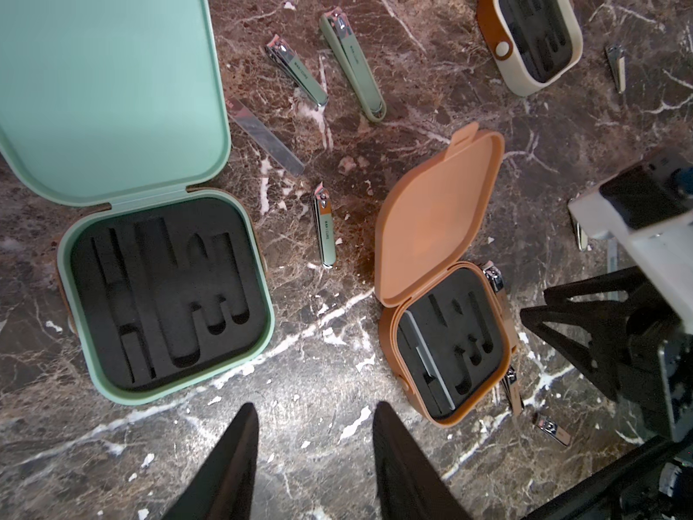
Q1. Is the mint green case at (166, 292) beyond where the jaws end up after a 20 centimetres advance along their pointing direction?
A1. No.

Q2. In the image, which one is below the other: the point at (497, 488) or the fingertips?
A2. The point at (497, 488).

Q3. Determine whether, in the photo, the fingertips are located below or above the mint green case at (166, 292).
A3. Below.

